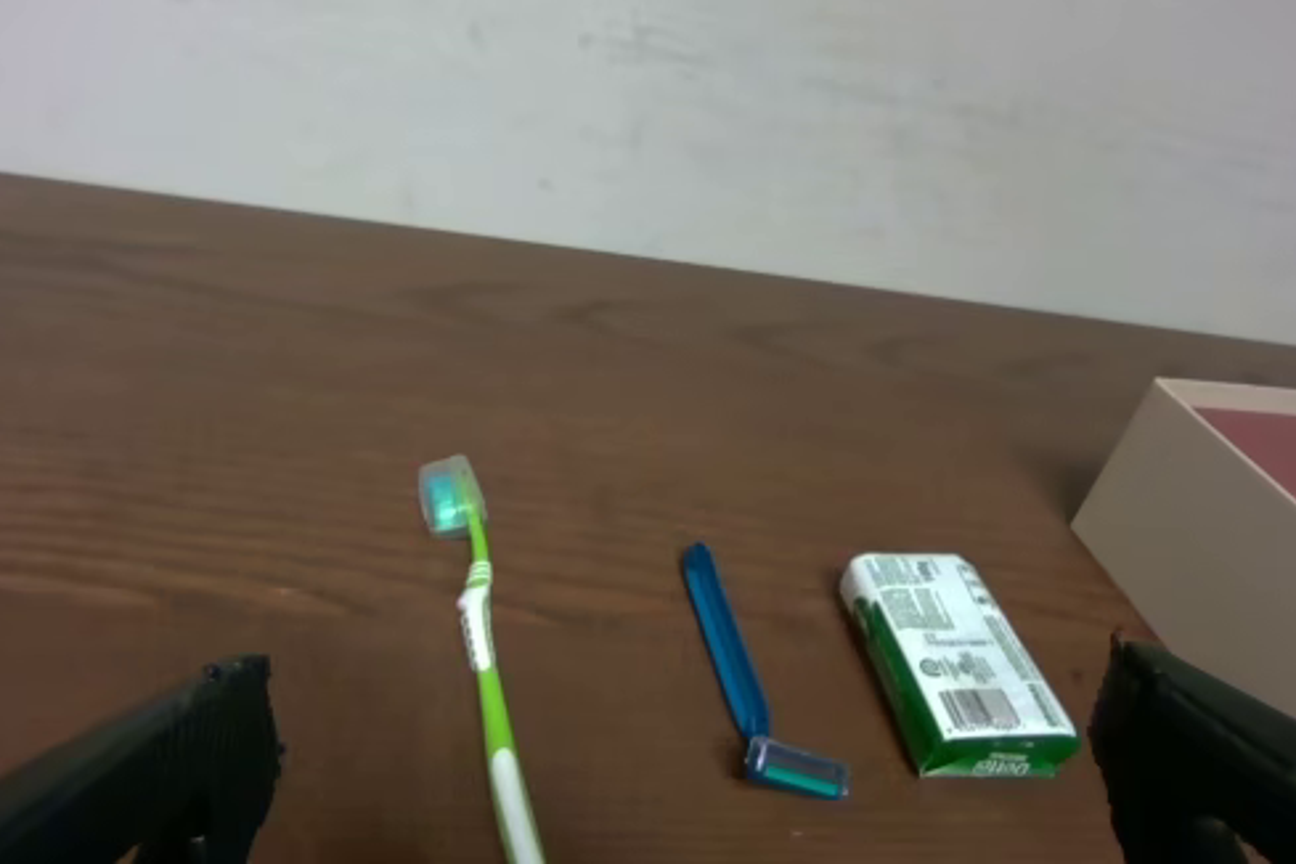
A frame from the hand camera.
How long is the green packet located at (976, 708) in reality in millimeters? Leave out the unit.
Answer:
88
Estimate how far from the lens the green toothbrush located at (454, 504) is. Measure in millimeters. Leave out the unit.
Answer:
345
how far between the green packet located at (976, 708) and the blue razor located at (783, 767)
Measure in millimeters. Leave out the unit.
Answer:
70
